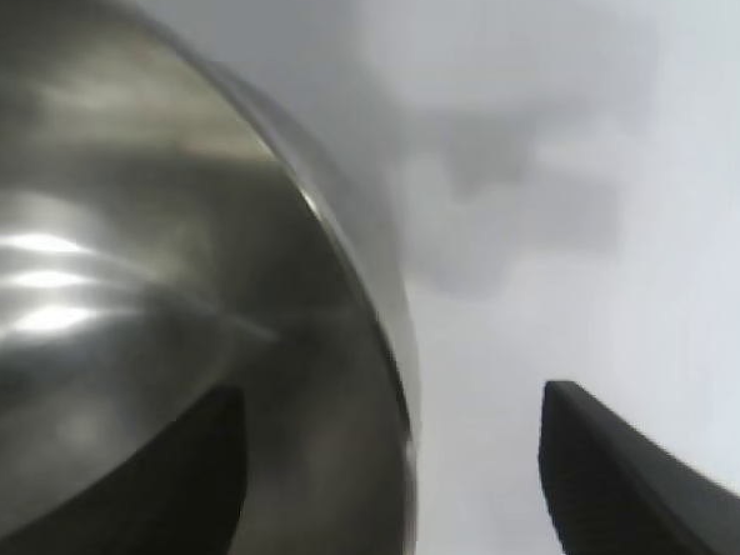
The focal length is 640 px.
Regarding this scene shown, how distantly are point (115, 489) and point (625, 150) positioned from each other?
12.8 cm

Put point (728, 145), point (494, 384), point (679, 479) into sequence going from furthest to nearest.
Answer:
1. point (494, 384)
2. point (728, 145)
3. point (679, 479)

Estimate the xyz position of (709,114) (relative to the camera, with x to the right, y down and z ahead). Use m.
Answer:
(0.076, -0.036, 0.143)

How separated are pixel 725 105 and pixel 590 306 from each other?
0.055 meters

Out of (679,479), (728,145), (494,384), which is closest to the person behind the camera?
(679,479)

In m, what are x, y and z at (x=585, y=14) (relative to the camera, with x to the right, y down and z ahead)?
(0.051, -0.062, 0.150)

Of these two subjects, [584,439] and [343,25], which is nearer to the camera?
[584,439]

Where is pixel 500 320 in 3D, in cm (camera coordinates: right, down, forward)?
(3.5, 1.2, 17.2)

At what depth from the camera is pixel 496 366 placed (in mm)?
176

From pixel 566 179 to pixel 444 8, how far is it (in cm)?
5.2

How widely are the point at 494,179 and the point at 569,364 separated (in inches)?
2.08

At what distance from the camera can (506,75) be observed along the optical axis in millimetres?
157

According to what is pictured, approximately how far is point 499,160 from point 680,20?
50mm

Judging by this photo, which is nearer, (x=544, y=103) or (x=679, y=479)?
(x=679, y=479)

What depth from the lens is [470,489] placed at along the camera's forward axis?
0.609 feet

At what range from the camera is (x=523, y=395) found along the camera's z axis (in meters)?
0.176

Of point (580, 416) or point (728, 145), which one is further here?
point (728, 145)

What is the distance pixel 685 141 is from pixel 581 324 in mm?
50

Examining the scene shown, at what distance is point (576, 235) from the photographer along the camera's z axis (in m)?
0.160

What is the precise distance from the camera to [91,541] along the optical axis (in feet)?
0.236

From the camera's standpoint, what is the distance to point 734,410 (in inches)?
6.25

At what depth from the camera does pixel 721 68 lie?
0.141 meters

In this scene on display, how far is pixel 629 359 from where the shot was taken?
164 mm
